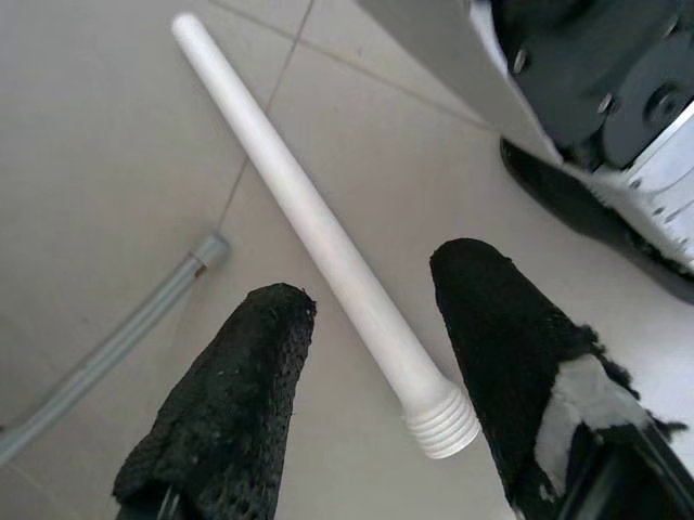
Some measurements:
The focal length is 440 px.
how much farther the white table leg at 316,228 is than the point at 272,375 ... 0.274 m
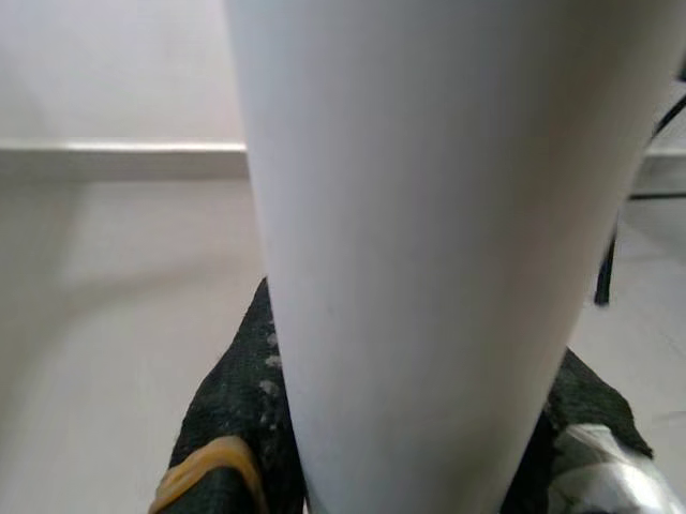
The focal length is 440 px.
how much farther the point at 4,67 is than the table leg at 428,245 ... 0.708 m
